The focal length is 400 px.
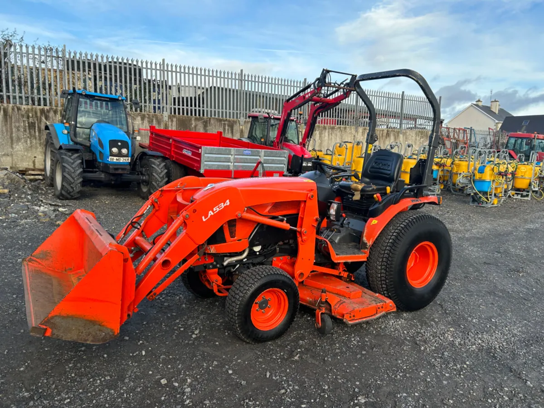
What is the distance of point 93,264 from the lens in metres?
3.03

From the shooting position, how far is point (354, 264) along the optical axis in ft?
14.2

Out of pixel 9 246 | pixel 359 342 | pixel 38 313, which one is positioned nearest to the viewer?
pixel 38 313

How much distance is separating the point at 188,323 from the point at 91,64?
1020 centimetres

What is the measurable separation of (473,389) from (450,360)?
14.5 inches

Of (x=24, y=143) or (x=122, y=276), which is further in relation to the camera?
(x=24, y=143)

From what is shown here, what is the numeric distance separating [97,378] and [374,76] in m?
3.70

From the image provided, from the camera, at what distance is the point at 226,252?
3.20 meters

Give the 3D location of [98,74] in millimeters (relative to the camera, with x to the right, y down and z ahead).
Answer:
(-4979, -3717, 11375)

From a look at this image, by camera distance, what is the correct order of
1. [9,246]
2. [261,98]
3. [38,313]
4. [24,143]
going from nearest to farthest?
[38,313] < [9,246] < [24,143] < [261,98]

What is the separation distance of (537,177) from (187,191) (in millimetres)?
13234

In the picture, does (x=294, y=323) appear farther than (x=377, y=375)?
Yes

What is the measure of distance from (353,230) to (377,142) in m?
14.9

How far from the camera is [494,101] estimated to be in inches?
1859

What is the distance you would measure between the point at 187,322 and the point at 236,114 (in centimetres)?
1115

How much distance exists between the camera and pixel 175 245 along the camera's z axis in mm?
2912

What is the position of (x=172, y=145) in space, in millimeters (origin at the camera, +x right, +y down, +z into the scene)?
(-2255, -1330, 8977)

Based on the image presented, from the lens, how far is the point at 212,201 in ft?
9.82

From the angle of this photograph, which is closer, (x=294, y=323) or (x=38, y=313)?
(x=38, y=313)

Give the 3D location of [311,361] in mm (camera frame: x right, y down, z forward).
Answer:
(302, 1215, 3055)

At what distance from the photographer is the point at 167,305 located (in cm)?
387

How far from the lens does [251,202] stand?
3189mm

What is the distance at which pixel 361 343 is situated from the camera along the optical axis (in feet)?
11.0
